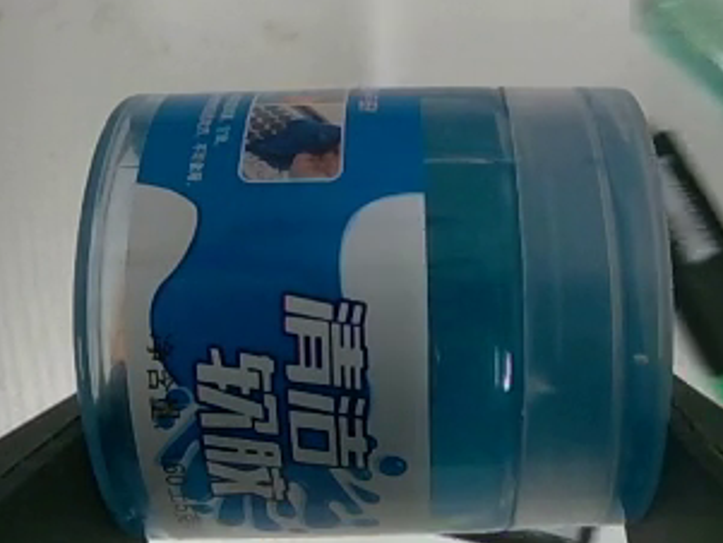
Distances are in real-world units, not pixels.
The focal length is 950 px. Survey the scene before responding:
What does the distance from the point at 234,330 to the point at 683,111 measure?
21.7cm

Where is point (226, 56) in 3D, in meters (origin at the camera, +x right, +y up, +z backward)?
(-0.039, 0.062, -0.277)

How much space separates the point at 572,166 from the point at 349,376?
0.121 feet

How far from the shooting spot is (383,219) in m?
0.108

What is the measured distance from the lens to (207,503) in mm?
114

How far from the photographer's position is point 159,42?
10.88 inches

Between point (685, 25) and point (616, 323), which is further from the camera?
point (685, 25)

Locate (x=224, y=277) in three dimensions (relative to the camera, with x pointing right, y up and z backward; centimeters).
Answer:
(-1.5, -0.1, -10.7)

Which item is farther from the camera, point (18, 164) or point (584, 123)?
point (18, 164)

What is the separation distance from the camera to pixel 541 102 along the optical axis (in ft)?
0.416

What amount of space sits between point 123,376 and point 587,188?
0.188ft

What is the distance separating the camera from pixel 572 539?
0.924ft

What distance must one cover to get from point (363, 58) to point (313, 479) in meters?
0.189

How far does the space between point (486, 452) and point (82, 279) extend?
0.164ft

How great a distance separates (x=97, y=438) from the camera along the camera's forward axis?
111 mm

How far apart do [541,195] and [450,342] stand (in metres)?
0.021

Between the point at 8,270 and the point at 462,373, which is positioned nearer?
the point at 462,373

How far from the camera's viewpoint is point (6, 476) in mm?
99

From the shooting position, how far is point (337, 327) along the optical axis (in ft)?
0.345

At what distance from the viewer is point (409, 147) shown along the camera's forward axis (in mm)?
116

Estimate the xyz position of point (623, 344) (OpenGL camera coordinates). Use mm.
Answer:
(30, -8, -106)
